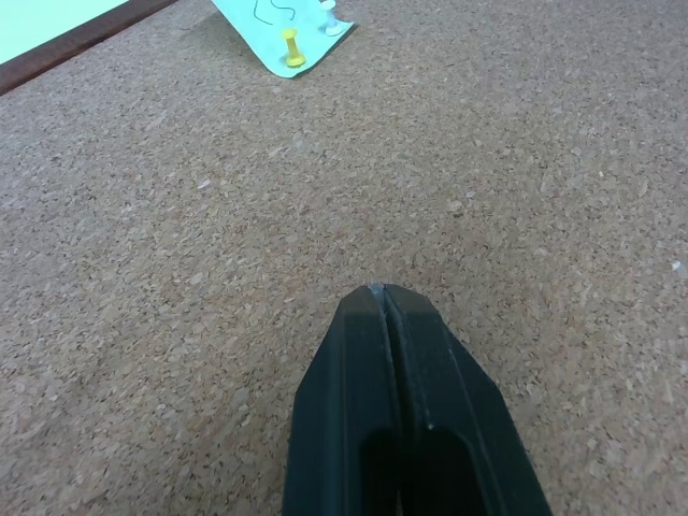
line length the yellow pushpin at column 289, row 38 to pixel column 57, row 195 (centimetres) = 10
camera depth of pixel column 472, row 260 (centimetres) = 11
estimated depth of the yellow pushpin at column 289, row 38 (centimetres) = 16
